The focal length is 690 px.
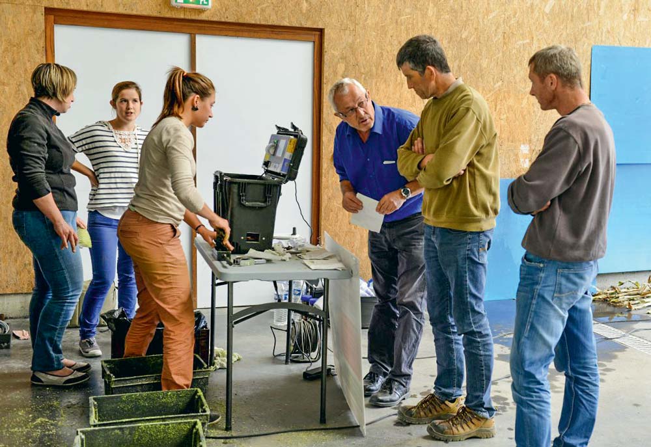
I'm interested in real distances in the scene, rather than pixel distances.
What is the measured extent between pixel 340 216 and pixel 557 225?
3196mm

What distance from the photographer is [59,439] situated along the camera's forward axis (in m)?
2.89

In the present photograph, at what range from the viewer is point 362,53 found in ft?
17.3

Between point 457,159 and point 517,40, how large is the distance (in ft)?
11.3

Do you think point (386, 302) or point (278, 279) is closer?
point (278, 279)

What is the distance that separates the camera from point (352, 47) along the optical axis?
5250 millimetres

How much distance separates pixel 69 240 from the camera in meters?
3.26

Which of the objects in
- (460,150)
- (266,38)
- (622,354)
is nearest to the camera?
(460,150)

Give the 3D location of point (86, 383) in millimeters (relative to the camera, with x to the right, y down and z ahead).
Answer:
(-1226, 821, 3533)

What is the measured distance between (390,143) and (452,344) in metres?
0.99

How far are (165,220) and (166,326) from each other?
0.45 meters

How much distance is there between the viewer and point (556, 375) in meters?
3.77

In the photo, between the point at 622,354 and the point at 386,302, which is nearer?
the point at 386,302

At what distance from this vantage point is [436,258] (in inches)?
113

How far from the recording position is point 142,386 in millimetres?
3098

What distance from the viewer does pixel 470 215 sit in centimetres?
270

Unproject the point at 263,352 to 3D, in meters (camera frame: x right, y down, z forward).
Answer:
(-0.37, 0.77, 4.14)

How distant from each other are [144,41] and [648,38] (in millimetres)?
4251

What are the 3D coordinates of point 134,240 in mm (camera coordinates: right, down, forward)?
(-796, 70, 2871)

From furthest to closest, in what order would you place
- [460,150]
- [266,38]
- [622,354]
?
1. [266,38]
2. [622,354]
3. [460,150]

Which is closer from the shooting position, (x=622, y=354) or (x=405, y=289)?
(x=405, y=289)

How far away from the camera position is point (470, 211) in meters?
2.70

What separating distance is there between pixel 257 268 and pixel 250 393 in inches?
34.3
